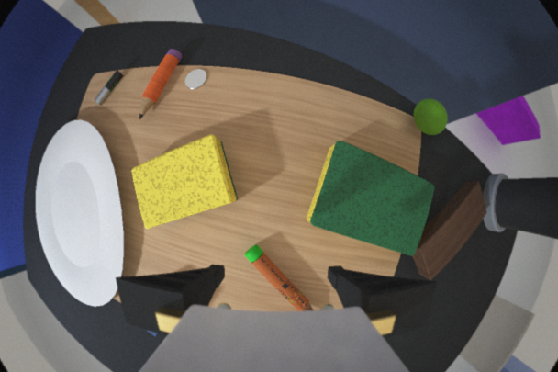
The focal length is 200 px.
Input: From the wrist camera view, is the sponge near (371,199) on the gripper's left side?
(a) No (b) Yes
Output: (a)
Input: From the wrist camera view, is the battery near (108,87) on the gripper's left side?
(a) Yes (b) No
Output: (a)
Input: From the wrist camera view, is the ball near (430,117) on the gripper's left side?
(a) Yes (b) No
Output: (b)
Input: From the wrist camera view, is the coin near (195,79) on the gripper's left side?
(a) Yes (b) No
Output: (a)
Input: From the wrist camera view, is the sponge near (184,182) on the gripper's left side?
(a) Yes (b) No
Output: (a)
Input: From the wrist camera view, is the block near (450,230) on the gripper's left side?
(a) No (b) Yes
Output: (a)
